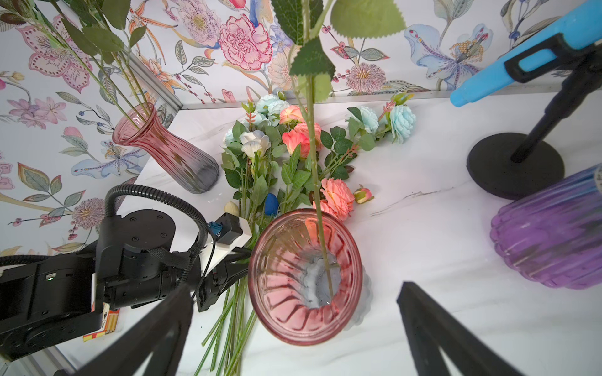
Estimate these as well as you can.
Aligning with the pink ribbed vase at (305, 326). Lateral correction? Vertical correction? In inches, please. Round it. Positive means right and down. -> [0, 3]
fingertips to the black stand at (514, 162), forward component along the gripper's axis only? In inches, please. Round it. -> 10
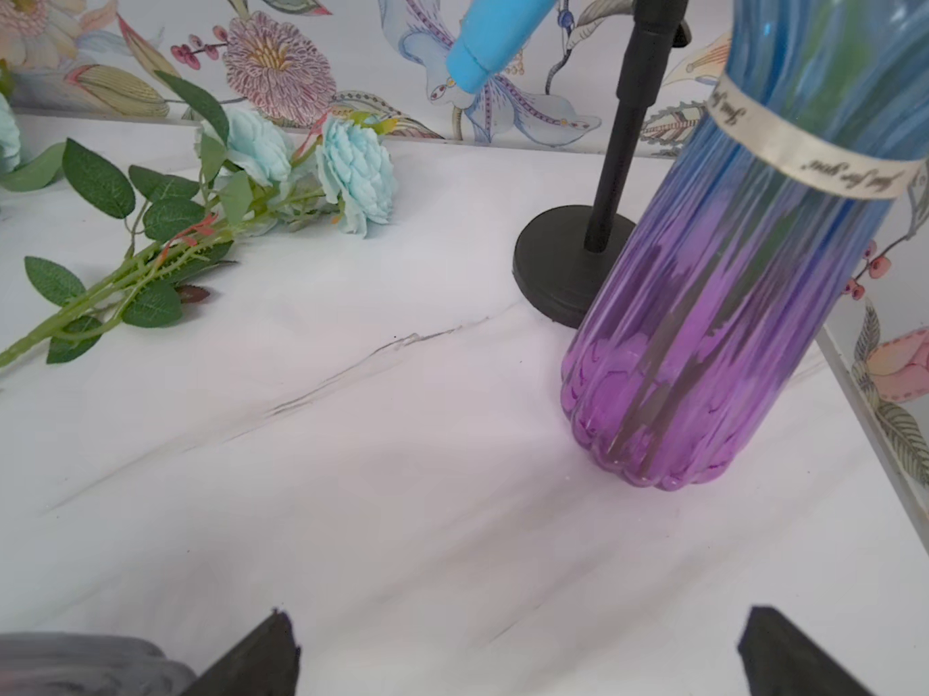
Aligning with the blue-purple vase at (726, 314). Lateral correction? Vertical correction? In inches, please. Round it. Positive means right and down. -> [3, -1]
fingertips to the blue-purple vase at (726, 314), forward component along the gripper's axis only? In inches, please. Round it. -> 4
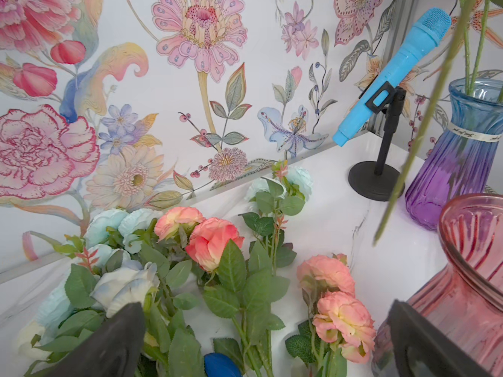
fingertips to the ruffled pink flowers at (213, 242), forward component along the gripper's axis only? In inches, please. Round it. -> 8
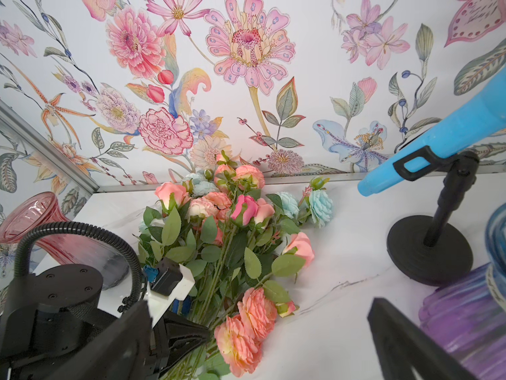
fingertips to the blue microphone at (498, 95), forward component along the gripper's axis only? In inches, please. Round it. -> 5
